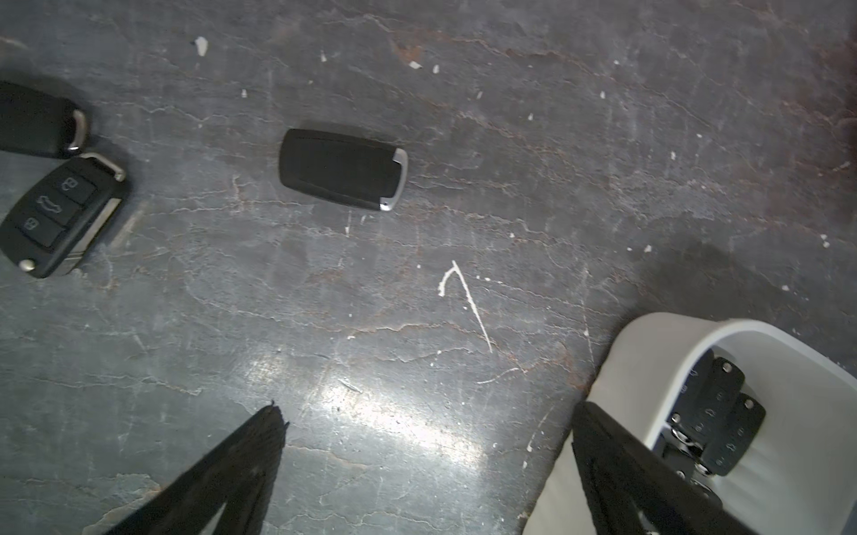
Which way to the black car key at 87,203 from the tool tip, left or right? Return JSON.
Answer:
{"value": "left"}
Quick check: fingertips to the black car key at 87,203, along the approach axis, how far (centimetres)? Return JSON.
Answer:
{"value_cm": 9.7}
How much up-down offset separates the black car key at 87,203 from the TCP's approach line in the tool frame (centimetres)? Return JSON. Count down as positive.
Answer:
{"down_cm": -3.8}
